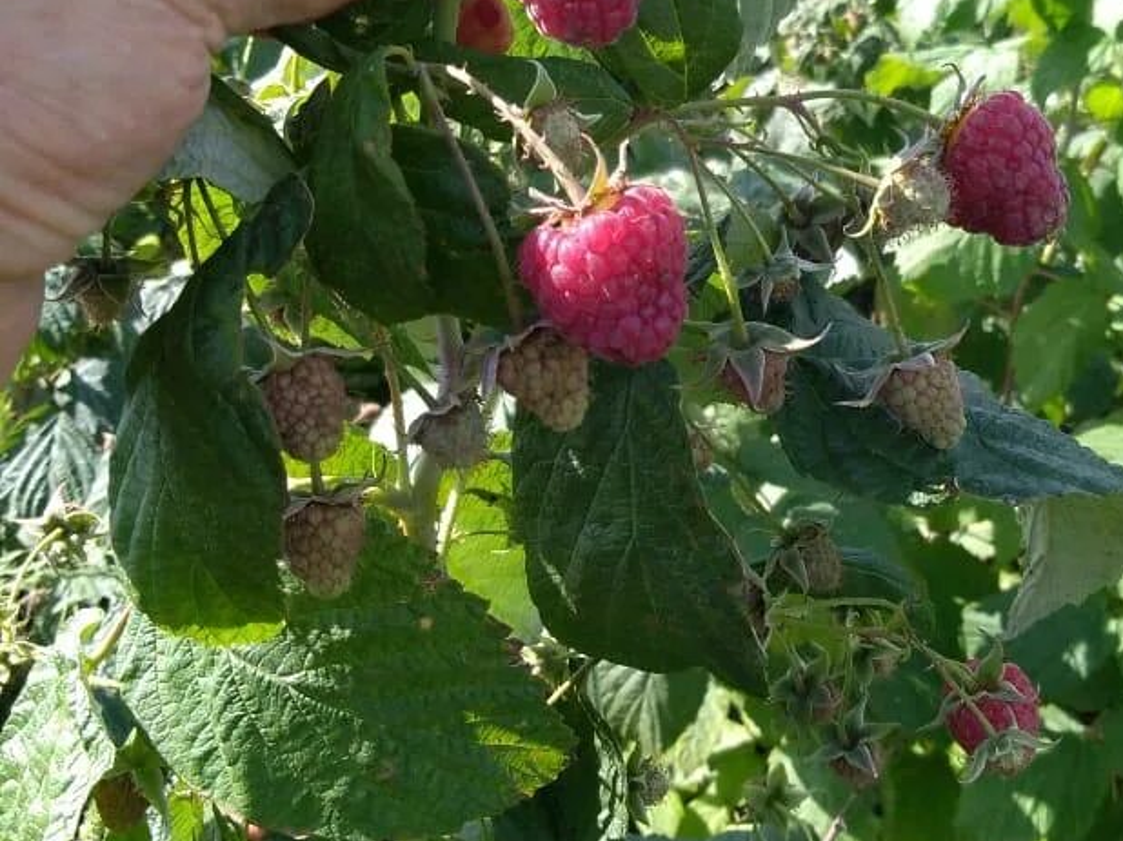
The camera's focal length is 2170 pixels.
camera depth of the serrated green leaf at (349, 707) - 0.318 metres.
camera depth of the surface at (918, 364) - 0.310 metres.
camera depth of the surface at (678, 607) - 0.301 metres.
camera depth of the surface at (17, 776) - 0.335 metres.
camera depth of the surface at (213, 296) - 0.279 metres.
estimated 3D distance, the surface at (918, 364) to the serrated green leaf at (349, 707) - 0.097 metres.
